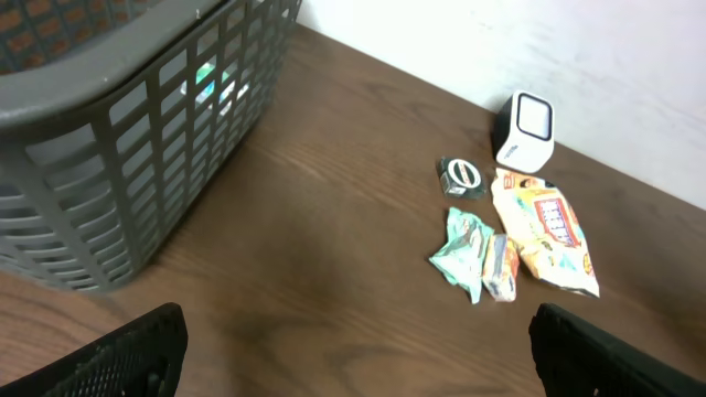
Which of the two, point (x=526, y=225) or the grey basket at (x=132, y=143), is further from the camera?
=> point (x=526, y=225)
Which of the two, point (x=612, y=353) or point (x=384, y=138), is further from the camera?
=> point (x=384, y=138)
Which of the two, point (x=597, y=169) or point (x=291, y=94), is further from the camera?
=> point (x=597, y=169)
Length of the straight line joining point (x=526, y=225) and the grey basket at (x=132, y=143) (centimeters)? Number only.
=> 51.0
Give me the depth of point (x=655, y=301). In centimeters, please. Number only.
=> 56.5
